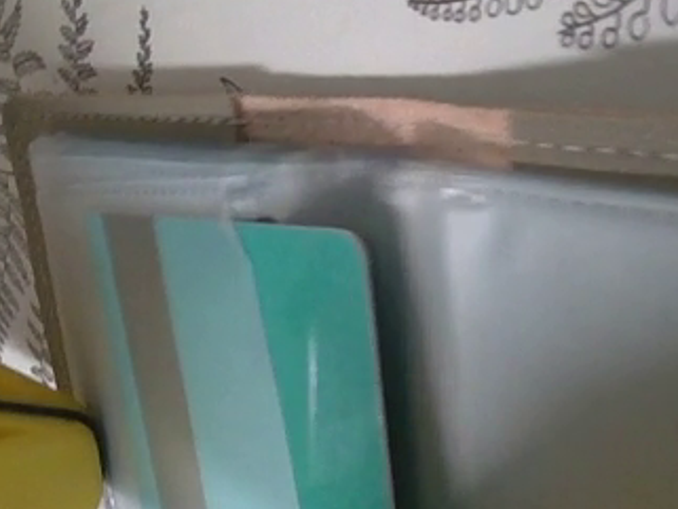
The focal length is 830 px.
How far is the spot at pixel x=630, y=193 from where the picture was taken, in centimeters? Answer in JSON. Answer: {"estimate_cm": 6.7}
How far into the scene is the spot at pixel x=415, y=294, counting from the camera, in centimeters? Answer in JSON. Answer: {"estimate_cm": 8.2}
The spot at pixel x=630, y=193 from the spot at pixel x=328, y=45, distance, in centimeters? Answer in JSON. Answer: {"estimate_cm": 4.4}
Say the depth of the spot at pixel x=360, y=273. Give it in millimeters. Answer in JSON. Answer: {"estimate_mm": 82}
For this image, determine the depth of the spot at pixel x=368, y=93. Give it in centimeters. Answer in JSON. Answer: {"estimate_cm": 9.5}
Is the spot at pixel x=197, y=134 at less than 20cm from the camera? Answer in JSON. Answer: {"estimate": true}
